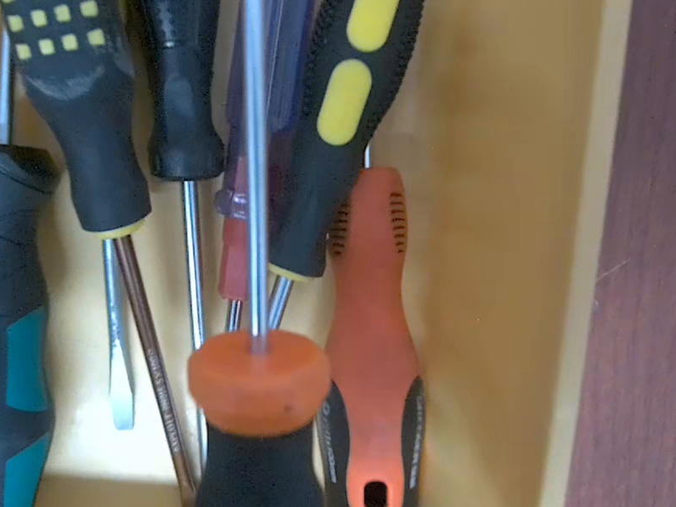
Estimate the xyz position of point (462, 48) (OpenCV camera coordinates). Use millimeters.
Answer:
(34, -55, 169)

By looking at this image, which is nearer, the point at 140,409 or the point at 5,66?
the point at 5,66

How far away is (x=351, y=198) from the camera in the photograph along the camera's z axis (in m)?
0.158

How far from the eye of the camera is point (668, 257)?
8.20 inches

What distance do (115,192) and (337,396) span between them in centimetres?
7.8

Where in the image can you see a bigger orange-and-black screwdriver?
(256,443)

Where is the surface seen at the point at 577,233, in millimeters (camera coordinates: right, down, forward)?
(47, -4, 122)

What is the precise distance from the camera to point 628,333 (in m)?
0.209

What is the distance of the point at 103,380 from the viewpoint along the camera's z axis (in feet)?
0.550

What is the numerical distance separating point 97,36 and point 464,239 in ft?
0.351

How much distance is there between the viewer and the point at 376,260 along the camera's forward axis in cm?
15.9

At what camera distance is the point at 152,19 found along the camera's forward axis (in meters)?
0.138

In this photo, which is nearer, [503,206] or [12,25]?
[12,25]

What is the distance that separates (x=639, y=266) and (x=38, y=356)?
0.191 meters

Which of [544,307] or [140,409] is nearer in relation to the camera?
[544,307]

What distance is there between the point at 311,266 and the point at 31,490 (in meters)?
0.094

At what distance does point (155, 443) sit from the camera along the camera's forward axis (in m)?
0.174

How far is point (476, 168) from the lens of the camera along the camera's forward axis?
0.530 ft
